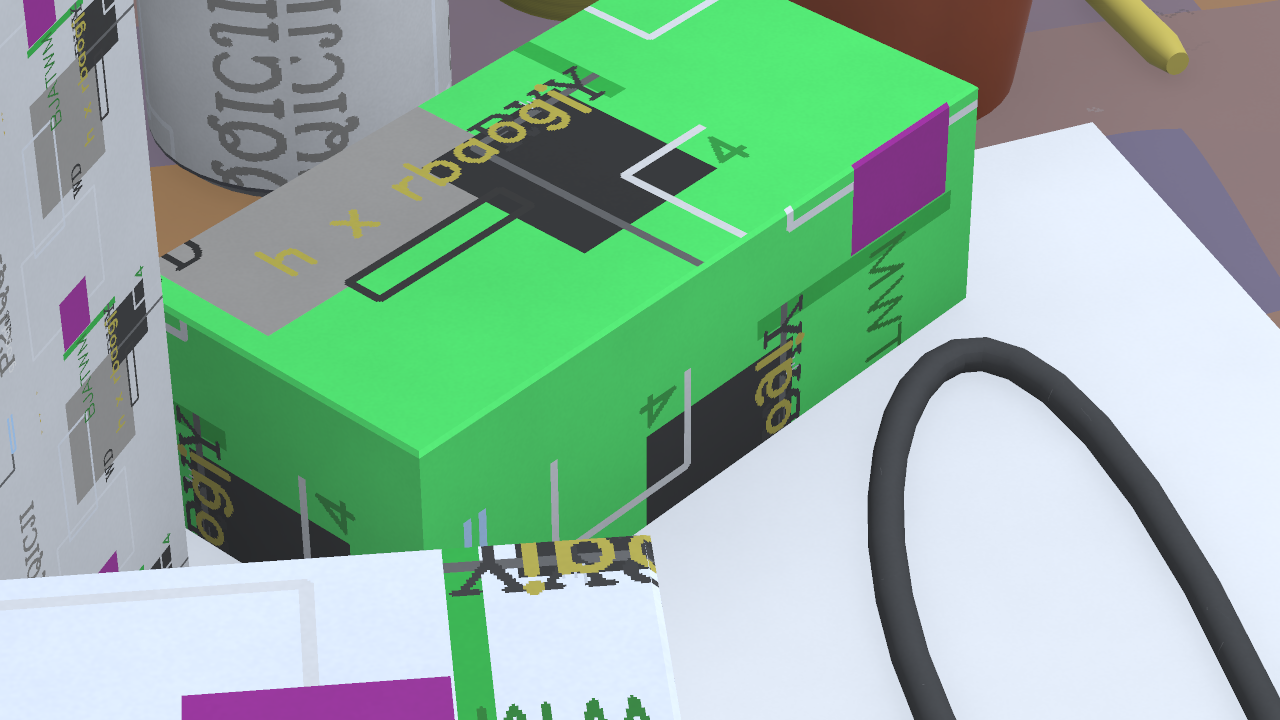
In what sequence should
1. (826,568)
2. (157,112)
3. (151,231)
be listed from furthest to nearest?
(157,112)
(826,568)
(151,231)

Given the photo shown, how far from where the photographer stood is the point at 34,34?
575 millimetres

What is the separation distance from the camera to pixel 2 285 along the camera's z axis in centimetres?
58.4

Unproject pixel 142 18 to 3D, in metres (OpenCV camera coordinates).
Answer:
(-0.104, -0.072, 0.798)

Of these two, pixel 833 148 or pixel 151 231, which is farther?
pixel 833 148

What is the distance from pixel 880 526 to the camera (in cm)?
70.4

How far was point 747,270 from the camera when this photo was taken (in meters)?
0.703

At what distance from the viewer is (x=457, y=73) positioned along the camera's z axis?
2.773 feet

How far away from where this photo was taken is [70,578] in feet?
1.285

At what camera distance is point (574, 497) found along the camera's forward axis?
0.690m

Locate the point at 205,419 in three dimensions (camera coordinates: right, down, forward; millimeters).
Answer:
(-79, 11, 690)

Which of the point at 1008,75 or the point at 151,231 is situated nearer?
the point at 151,231

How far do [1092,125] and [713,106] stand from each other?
0.122m

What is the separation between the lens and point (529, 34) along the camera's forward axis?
85.8cm

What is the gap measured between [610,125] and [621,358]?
64 mm

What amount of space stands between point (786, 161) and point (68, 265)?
0.167 meters

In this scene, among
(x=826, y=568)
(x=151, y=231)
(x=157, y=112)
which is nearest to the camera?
(x=151, y=231)

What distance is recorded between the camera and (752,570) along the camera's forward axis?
0.704m

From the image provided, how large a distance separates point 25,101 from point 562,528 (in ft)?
0.510

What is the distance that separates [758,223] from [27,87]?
171 millimetres

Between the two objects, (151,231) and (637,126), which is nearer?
(151,231)

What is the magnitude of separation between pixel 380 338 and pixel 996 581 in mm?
123

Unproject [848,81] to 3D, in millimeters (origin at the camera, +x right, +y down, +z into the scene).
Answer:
(41, -54, 741)
